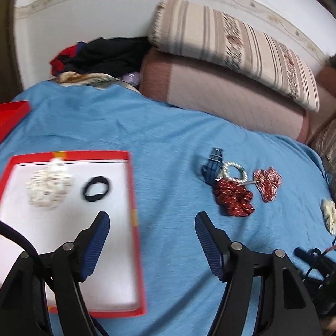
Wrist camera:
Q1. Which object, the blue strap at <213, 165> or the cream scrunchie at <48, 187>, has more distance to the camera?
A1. the blue strap

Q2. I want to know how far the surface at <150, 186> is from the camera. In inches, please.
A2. ~10.9 inches

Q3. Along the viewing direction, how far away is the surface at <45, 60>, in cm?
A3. ~57.0 centimeters

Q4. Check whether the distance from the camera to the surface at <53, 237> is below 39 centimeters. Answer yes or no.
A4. yes

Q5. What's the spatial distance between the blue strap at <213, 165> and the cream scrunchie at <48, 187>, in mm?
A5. ~280 millimeters

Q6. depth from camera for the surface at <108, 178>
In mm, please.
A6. ~260 millimeters

